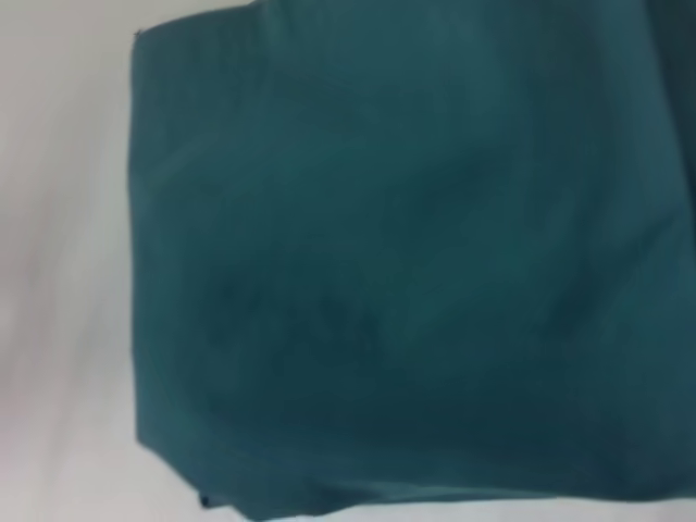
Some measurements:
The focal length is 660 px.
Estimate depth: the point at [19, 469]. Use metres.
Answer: Around 0.362 m
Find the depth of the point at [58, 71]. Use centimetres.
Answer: Around 42.4 cm
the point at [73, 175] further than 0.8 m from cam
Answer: No
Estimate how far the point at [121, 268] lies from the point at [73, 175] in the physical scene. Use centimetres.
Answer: Around 7.7 cm
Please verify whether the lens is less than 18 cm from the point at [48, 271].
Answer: No
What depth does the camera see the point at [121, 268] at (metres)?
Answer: Around 0.359 m
